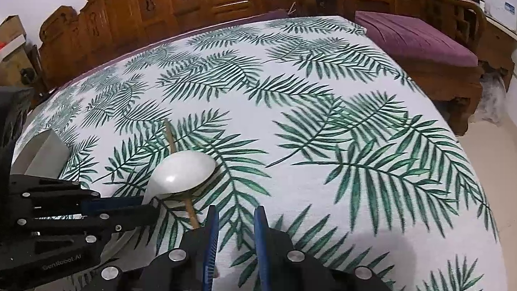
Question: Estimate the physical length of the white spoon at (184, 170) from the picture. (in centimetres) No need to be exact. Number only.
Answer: 6

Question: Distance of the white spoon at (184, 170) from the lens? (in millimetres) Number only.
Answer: 179

